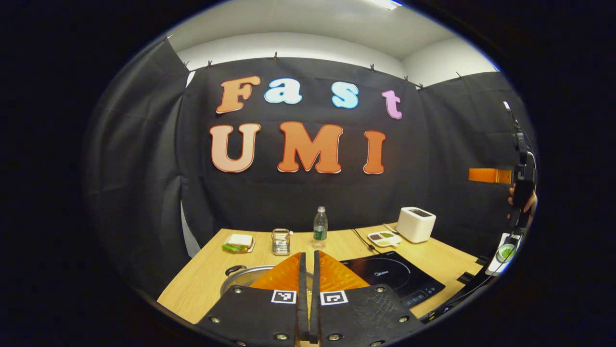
Pick the farther one: the point at (261, 92) or the point at (336, 282). Answer in a sentence.
Answer:
In terms of distance to the camera, between the point at (261, 92) and the point at (336, 282) the larger belongs to the point at (261, 92).
the depth at the point at (290, 223)? Answer in a sentence.
Answer:
The range from the camera to the point at (290, 223) is 897 millimeters.
What's the depth to the point at (435, 191)? Answer in a sentence.
Answer:
In this image, the depth of the point at (435, 191) is roughly 820 millimeters.
Depth to the point at (354, 97), please. Answer in a sentence.
Answer:
The estimated depth of the point at (354, 97) from the camera is 799 millimeters.
What depth would a depth sensor at the camera report for the point at (182, 180)? Answer in a sentence.
Answer:
The range from the camera to the point at (182, 180) is 683 millimeters.
Guess how far the point at (295, 176) is from the lens. Answer in a sentence.
Answer:
The point at (295, 176) sits 838 millimeters from the camera.
What is the direct line distance between the point at (435, 191) and the point at (182, 180)? Answer in a sentence.
Answer:
The distance separating the point at (435, 191) and the point at (182, 180) is roughly 1666 millimeters.
